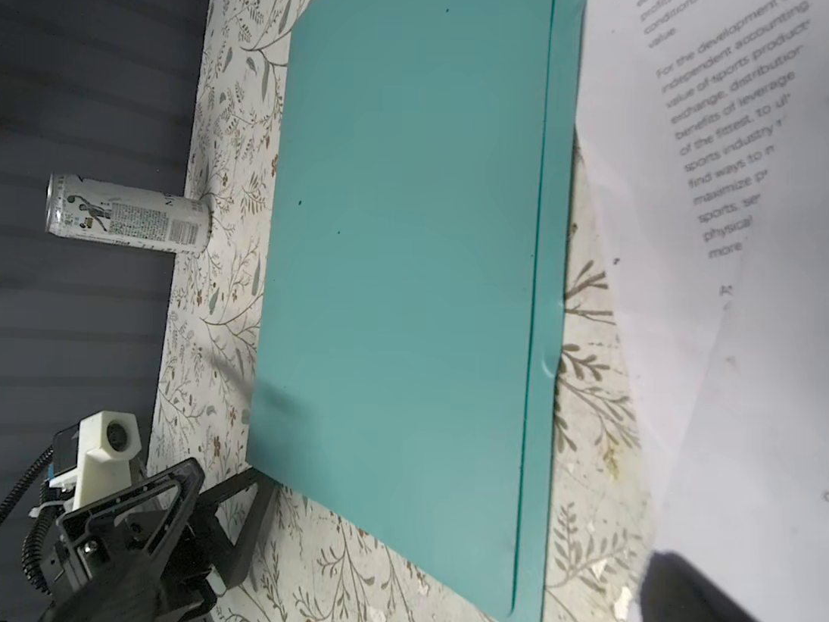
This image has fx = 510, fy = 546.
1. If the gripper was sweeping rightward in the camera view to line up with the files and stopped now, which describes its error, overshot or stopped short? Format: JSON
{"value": "stopped short"}
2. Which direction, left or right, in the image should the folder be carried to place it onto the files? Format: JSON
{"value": "right"}
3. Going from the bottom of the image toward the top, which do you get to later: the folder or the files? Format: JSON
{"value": "the files"}
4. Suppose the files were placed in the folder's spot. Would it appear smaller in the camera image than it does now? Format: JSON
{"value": "yes"}
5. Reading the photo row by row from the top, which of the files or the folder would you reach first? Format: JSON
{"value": "the files"}
